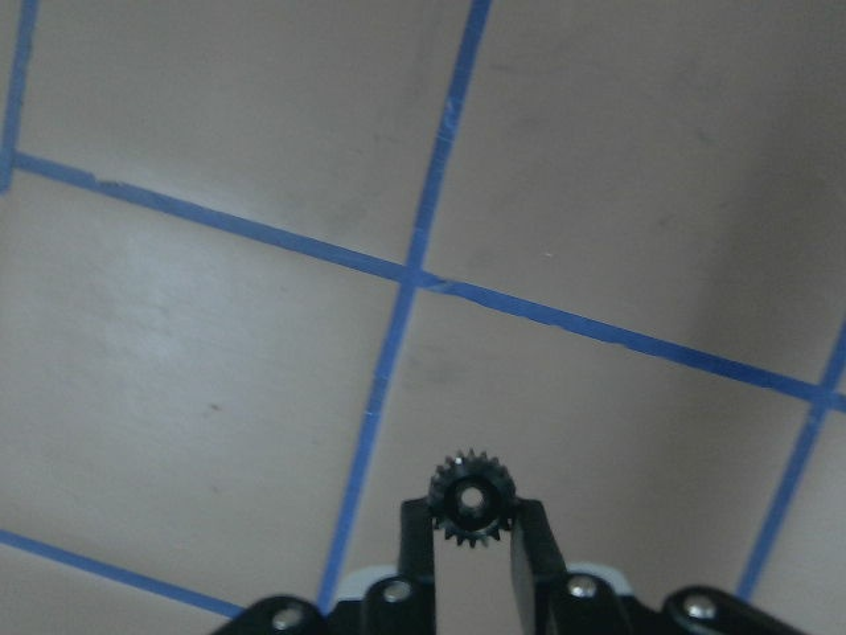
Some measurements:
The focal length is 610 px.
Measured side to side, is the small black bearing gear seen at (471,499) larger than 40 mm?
Nope
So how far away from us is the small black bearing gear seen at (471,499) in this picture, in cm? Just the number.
15.2
